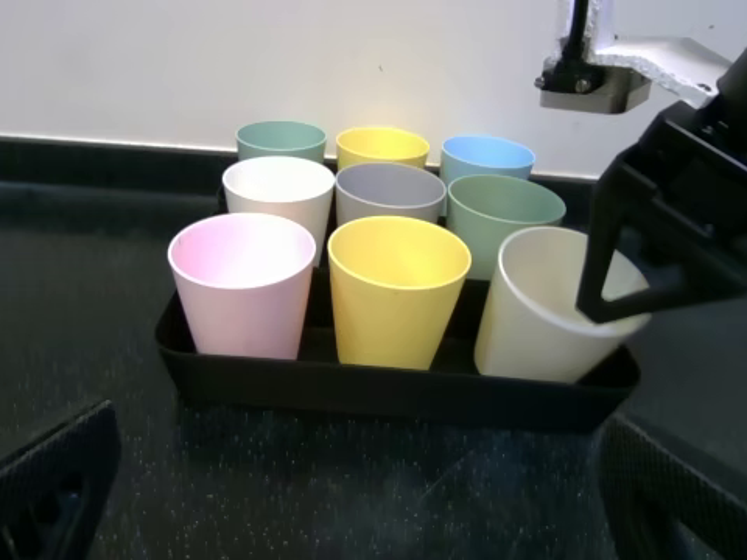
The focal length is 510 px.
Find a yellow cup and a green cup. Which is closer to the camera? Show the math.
Yellow cup: at (399, 259), depth ≈ 30.1 cm
Green cup: at (291, 139), depth ≈ 43.6 cm
Comparison: 30.1 < 43.6
Answer: yellow cup
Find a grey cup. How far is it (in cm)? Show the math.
Location: (382, 189)
Endpoints: (337, 194), (446, 191)
Apparent size = √((446 − 337)² + (194 − 191)²) = 109 px
True size ≈ 7.7 cm
Distance from the camera = focal length × true size ÷ apparent size = 510 × 7.7 ÷ 109 = 36.0 cm
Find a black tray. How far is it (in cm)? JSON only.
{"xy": [447, 394], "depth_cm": 27.3}
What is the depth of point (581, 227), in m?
0.503
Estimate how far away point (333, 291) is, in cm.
27.0
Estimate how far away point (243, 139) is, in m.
0.423
